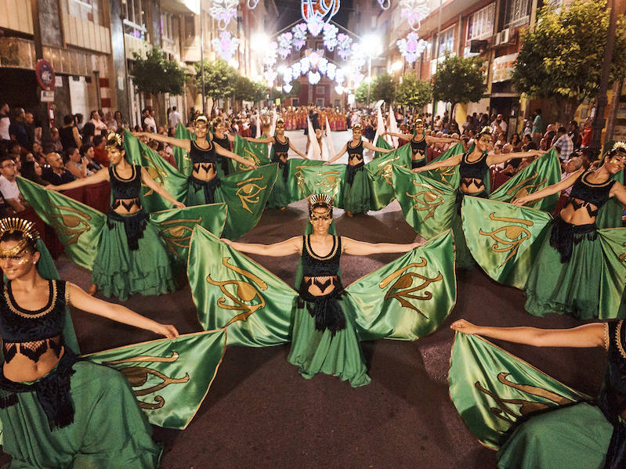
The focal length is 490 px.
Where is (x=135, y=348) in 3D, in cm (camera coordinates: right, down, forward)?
(-125, 80, 341)

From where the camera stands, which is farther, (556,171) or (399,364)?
(556,171)

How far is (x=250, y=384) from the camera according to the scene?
465 cm

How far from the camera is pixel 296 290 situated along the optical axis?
16.1 ft

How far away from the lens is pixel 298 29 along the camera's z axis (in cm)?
5805

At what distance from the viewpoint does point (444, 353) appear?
527cm

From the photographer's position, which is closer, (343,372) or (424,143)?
(343,372)

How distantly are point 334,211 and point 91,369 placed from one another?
9.45m

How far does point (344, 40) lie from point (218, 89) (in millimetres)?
29193

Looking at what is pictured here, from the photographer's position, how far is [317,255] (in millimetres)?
4469

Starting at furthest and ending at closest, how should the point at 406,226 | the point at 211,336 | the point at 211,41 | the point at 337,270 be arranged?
the point at 211,41 > the point at 406,226 > the point at 337,270 > the point at 211,336

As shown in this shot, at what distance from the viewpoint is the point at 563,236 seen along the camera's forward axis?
6004 mm

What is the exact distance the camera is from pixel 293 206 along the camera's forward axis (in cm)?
1308

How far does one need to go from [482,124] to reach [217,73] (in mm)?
21725

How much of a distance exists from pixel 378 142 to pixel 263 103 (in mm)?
68203

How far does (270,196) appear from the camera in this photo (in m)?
11.7

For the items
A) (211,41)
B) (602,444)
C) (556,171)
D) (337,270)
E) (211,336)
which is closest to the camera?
(602,444)

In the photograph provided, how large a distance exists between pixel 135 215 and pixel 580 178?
18.4ft

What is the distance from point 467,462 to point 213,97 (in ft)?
123

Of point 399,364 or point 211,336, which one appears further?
point 399,364

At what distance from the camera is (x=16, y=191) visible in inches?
308

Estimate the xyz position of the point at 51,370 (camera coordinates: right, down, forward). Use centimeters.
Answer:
(-166, 86, 307)

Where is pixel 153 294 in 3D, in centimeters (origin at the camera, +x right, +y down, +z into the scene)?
(-221, 83, 671)
